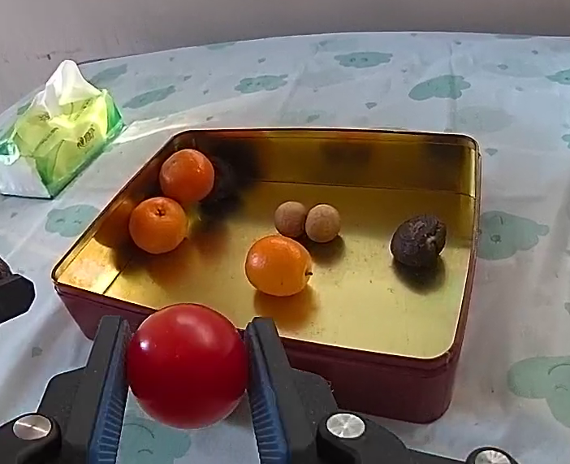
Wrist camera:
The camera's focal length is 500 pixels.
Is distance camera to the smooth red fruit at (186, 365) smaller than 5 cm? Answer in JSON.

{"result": false}

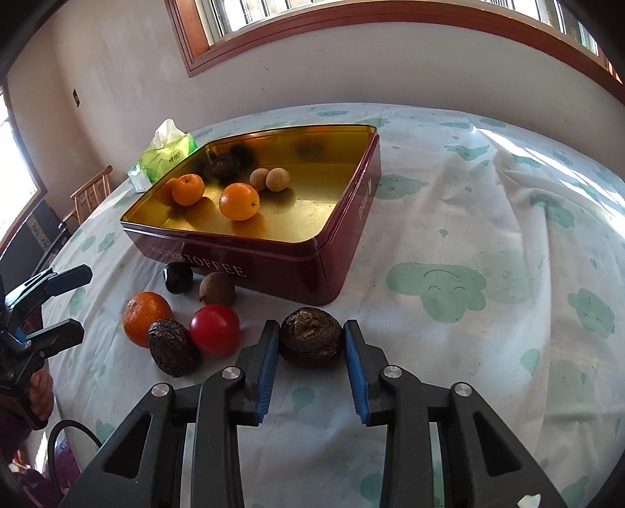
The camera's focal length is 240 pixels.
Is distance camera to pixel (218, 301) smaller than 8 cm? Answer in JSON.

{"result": false}

